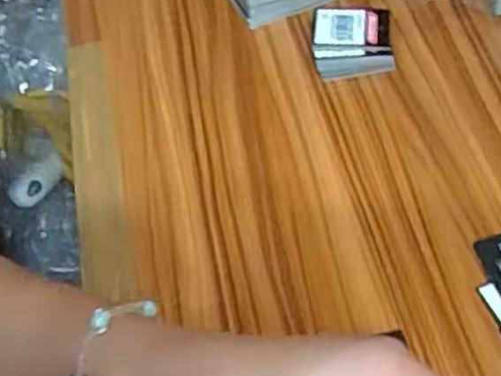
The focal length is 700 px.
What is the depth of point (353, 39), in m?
0.464
